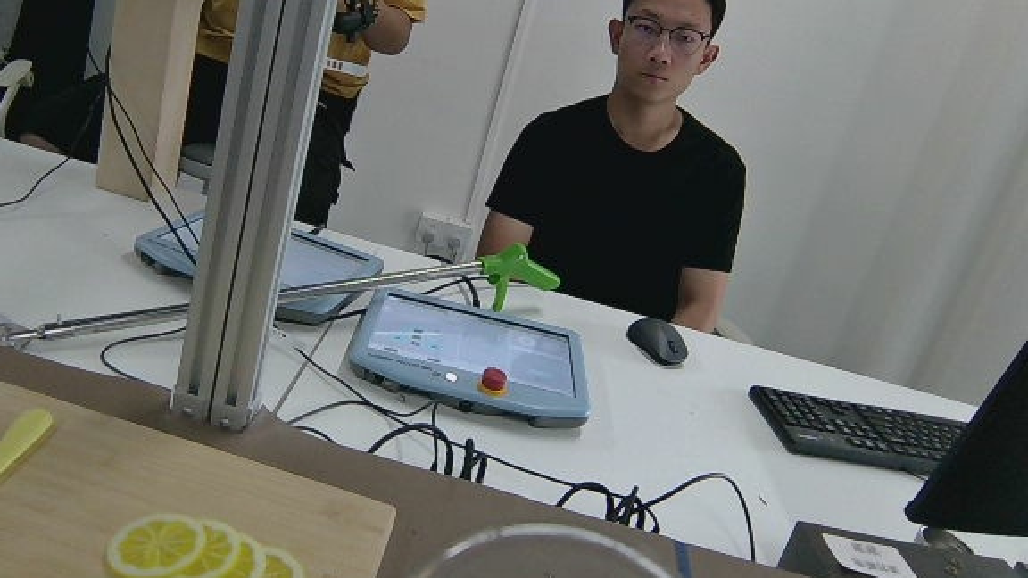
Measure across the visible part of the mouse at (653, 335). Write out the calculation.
Actual span ≈ 9.3 cm
Endpoints: (638, 320), (681, 363)
Span in the image = √((681 - 638)² + (363 - 320)²) = 61 px
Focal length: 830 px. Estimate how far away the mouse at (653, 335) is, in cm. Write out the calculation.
Depth = focal length × actual span / span in the image = 830 × 9.3 / 61 = 126.5 cm
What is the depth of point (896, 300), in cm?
233.4
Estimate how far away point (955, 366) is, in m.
2.149
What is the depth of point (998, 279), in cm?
207.2
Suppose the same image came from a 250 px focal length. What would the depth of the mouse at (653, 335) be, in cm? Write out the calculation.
Depth = focal length × actual span / span in the image = 250 × 9.3 / 61 = 38.1 cm
